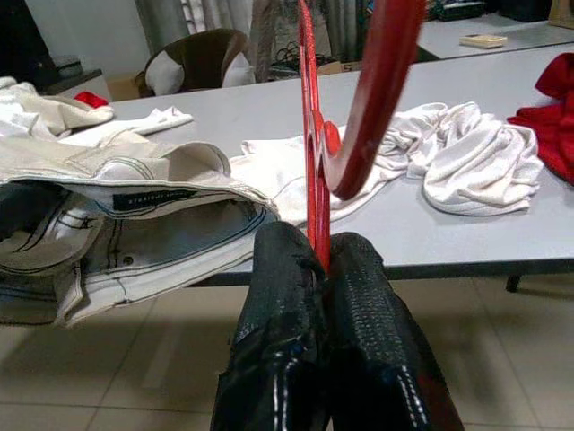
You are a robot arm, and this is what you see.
Of point column 105, row 304 and point column 378, row 66, the one farther from the camera is point column 105, row 304.
The distance from the camera to point column 152, row 123 exceeds that to point column 368, row 266 by 64 centimetres.
In camera coordinates, point column 463, row 201 has a depth of 38 centimetres.
Point column 174, row 266 appears at a camera distance of 35 centimetres.
Looking through the camera, point column 408, row 178 is about 44 centimetres away.
The segment joining point column 368, row 266 and point column 378, row 66 has a length of 4 centimetres.
In the real scene, point column 105, row 304 and point column 174, row 266 are separated by 7 centimetres, point to point.
In the real scene, point column 463, row 201 and point column 408, row 178 are separated by 8 centimetres, point to point.
